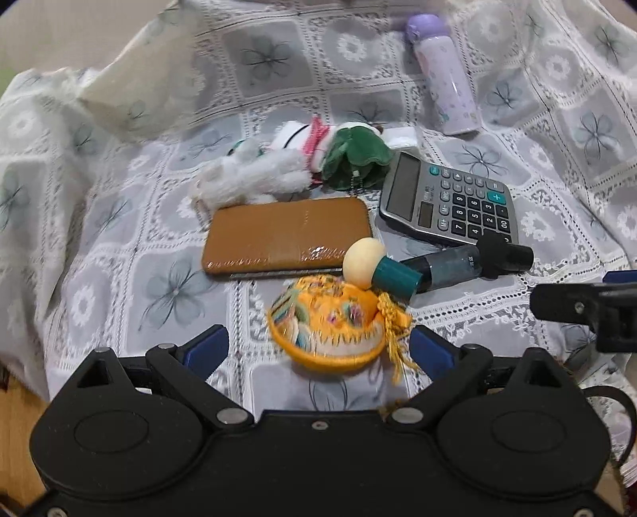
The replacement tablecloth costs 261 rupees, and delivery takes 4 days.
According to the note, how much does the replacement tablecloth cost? The replacement tablecloth costs 261 rupees.
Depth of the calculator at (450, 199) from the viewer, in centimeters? 28.3 cm
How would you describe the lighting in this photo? Bright and fairly even
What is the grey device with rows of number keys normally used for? It is normally used for doing arithmetic.
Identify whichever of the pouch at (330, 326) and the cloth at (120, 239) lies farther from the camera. the cloth
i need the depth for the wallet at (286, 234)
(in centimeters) 26.0 cm
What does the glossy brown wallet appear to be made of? Leather or imitation leather
